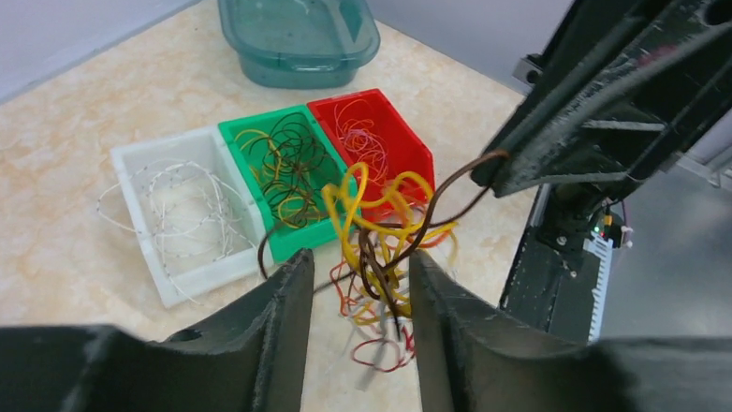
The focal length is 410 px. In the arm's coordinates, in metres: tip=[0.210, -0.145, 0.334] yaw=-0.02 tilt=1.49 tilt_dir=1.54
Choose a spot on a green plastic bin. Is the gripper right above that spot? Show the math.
Green plastic bin: pixel (288, 125)
Spot straight below the gripper: (315, 410)
Offset right in the image ~ -0.059 m
Offset up in the image ~ 0.326 m
Image right, in the arm's axes = (cos(yaw), sin(yaw)) = (cos(-0.02), sin(-0.02)) = (1.000, -0.020)
Image up, in the arm's axes = (-sin(yaw), cos(yaw)) = (0.020, 1.000)
Move = offset right * image right + offset up * image up = -0.059 * (1.000, -0.020) + 0.326 * (0.020, 1.000) = (-0.052, 0.327) m
New position = tip + move = (0.210, -0.145) + (-0.052, 0.327) = (0.158, 0.182) m
Distance to move = sqrt((-0.052)**2 + 0.327**2) = 0.331 m
Lined up (within 0.02 m)? 0.331 >= 0.02, so no
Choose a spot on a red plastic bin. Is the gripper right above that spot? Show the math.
Red plastic bin: pixel (344, 112)
Spot straight below the gripper: (315, 410)
Offset right in the image ~ 0.014 m
Offset up in the image ~ 0.367 m
Image right, in the arm's axes = (cos(yaw), sin(yaw)) = (cos(-0.02), sin(-0.02)) = (1.000, -0.020)
Image up, in the arm's axes = (-sin(yaw), cos(yaw)) = (0.020, 1.000)
Move = offset right * image right + offset up * image up = 0.014 * (1.000, -0.020) + 0.367 * (0.020, 1.000) = (0.021, 0.367) m
New position = tip + move = (0.210, -0.145) + (0.021, 0.367) = (0.231, 0.222) m
Distance to move = sqrt(0.021**2 + 0.367**2) = 0.368 m
Lined up (within 0.02 m)? 0.368 >= 0.02, so no
